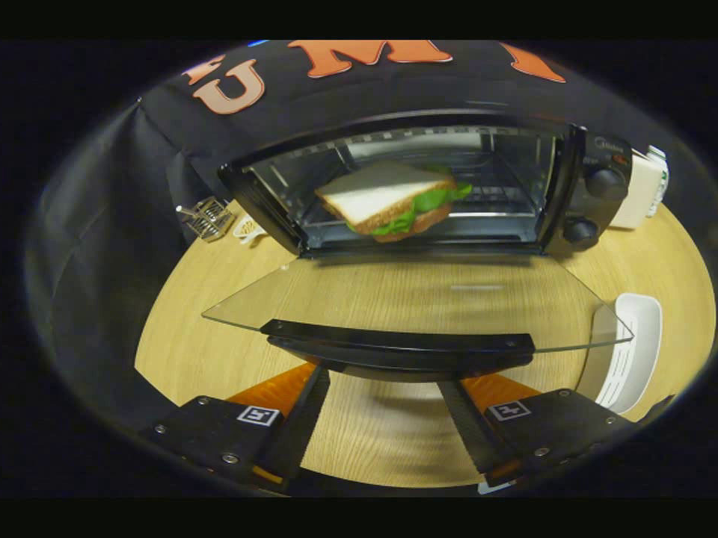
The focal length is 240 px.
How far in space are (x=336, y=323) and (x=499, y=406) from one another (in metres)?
0.227

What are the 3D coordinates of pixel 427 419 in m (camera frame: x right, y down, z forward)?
(0.058, 0.153, 0.172)

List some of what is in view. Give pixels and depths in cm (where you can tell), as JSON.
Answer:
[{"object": "white tray", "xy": [639, 336]}, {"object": "white box", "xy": [642, 187]}, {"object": "sandwich", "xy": [392, 200], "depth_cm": 22.8}, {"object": "wooden table", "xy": [209, 329], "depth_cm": 35.7}, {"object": "small wire rack", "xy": [209, 218]}]

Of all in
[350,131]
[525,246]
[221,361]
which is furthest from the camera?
[221,361]

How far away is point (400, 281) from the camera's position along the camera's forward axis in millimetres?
283

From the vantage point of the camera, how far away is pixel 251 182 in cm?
23.0

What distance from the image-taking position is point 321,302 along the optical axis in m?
0.308

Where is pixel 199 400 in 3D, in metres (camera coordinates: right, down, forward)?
(-0.072, 0.063, 0.074)

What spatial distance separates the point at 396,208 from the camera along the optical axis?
0.738 feet

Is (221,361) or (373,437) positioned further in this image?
(221,361)

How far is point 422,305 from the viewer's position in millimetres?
254

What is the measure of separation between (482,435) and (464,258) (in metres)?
0.238

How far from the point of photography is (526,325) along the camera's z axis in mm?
195

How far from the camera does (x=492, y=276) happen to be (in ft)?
0.794

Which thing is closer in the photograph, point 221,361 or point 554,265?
point 554,265

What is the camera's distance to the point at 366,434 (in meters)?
0.182

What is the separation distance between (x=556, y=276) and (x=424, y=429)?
23.0 centimetres

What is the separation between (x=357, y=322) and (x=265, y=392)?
0.177 metres
